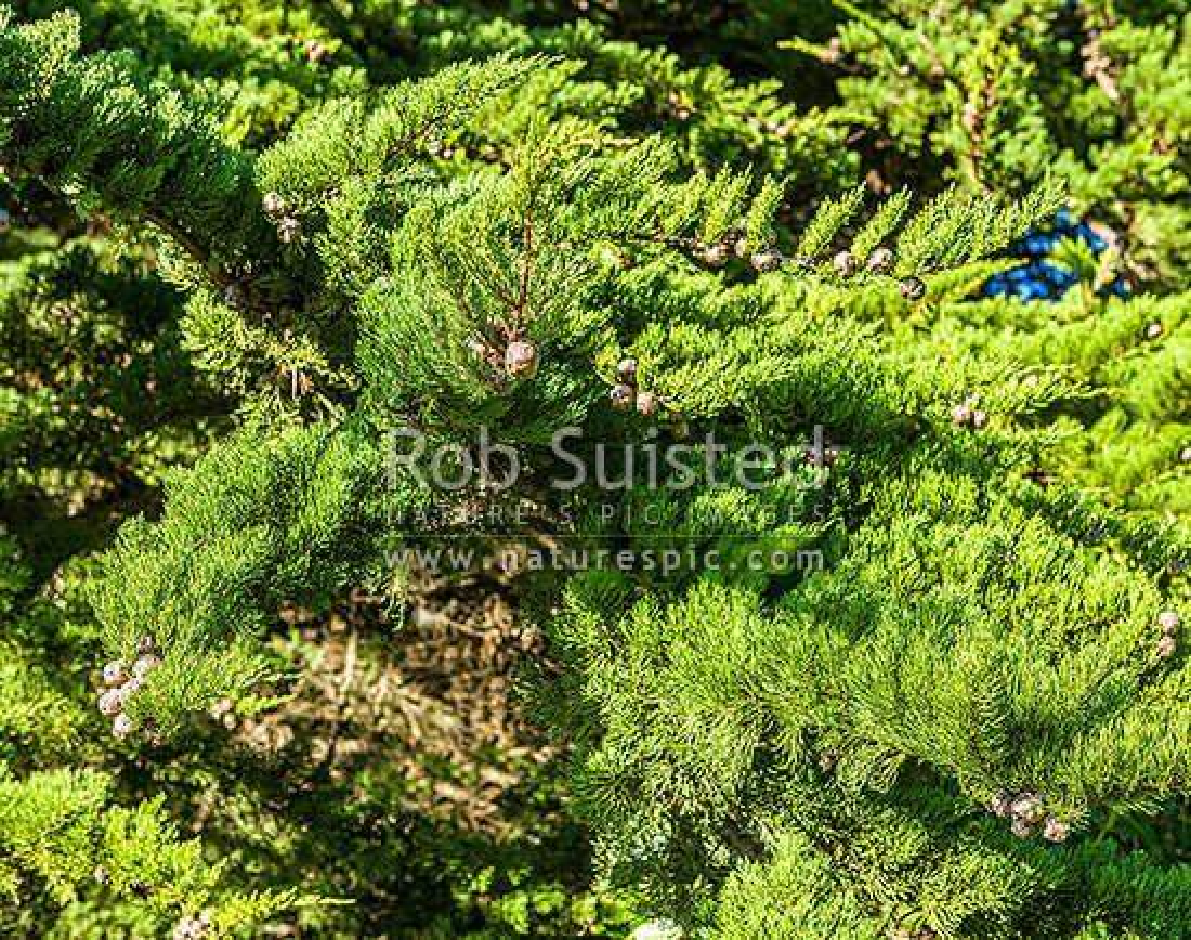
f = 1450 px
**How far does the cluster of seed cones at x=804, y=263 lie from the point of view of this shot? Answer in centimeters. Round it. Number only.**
142

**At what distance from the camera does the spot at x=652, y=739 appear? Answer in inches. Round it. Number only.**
56

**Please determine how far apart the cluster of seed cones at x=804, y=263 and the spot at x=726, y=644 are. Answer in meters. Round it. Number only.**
0.38

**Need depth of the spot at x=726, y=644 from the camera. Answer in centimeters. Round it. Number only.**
138

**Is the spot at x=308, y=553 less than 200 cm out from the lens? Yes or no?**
Yes.

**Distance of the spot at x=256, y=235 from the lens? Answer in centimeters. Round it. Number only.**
156

